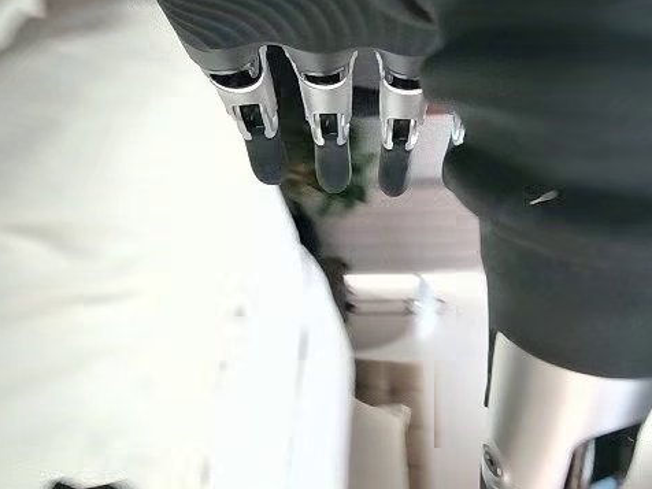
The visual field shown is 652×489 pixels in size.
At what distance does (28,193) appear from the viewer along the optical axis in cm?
46.5

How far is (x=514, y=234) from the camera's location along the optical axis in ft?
0.198

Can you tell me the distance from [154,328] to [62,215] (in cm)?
16.2

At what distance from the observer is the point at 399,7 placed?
6.4 centimetres

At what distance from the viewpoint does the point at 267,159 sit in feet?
0.565

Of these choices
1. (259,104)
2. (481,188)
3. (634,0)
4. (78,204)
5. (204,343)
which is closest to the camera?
(634,0)

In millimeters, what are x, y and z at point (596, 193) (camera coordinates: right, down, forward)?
(35, -7, 53)

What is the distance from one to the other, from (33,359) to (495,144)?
462 millimetres

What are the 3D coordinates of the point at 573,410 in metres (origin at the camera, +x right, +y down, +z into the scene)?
(0.040, 0.027, 0.064)

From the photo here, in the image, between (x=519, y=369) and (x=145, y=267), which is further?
(x=145, y=267)

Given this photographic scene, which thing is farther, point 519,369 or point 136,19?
point 136,19

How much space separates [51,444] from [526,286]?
0.464 metres

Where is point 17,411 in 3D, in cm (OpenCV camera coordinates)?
(-26.2, 14.3, 38.1)

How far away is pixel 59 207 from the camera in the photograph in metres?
0.474

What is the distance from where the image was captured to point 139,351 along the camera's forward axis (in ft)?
1.684

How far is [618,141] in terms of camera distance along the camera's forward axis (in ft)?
0.159

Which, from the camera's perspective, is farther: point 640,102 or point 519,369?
point 519,369

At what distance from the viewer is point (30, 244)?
44.0 centimetres

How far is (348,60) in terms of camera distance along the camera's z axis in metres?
0.132

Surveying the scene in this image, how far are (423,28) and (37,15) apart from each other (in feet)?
2.595

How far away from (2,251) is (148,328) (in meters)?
0.167

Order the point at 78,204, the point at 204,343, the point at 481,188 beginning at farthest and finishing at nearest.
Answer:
the point at 204,343, the point at 78,204, the point at 481,188

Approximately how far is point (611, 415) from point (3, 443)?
1.491ft
